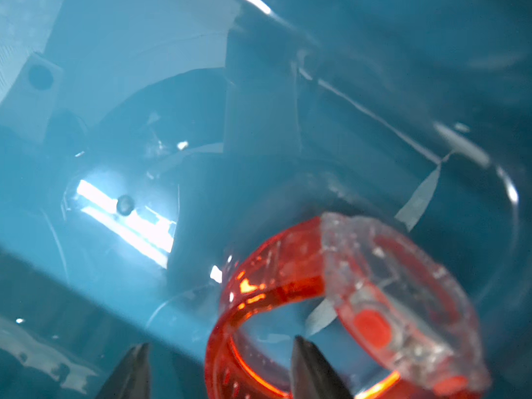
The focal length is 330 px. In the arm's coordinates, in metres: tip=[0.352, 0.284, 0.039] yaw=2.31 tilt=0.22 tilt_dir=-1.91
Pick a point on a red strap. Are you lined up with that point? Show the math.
Red strap: at (241, 284)
Spot straight below the gripper: (219, 364)
Error right in the picture ~ 0.006 m
Error up in the picture ~ 0.026 m
Picture right, in the arm's axes = (cos(yaw), sin(yaw)) = (cos(2.31), sin(2.31)) = (-0.674, 0.739)
Picture up, in the arm's axes = (-sin(yaw), cos(yaw)) = (-0.739, -0.674)
Move = error right * picture right + error up * picture up = 0.006 * (-0.674, 0.739) + 0.026 * (-0.739, -0.674) = (-0.023, -0.013) m
New position = tip + move = (0.352, 0.284) + (-0.023, -0.013) = (0.329, 0.271) m
Distance to move = sqrt((-0.023)**2 + (-0.013)**2) = 0.026 m
Lined up (within 0.02 m)? 0.026 >= 0.02, so no
